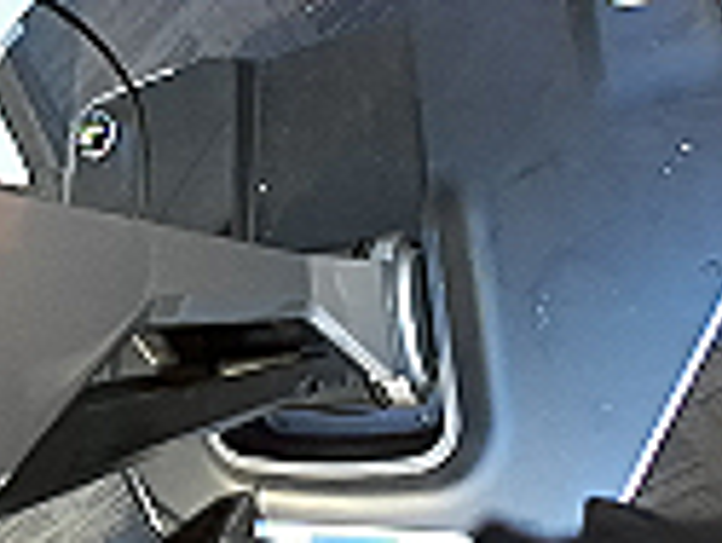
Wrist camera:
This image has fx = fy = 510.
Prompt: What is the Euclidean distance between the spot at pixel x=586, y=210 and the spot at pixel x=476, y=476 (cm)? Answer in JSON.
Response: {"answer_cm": 21.5}

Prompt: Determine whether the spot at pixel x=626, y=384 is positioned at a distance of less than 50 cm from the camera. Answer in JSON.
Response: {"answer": true}

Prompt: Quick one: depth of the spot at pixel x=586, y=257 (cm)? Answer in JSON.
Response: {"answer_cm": 38.4}

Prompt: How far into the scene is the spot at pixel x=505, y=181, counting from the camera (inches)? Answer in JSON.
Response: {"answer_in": 16.4}

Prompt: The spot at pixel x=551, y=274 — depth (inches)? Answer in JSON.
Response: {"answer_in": 15.3}

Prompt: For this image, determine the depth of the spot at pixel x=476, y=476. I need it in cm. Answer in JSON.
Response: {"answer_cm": 37.3}

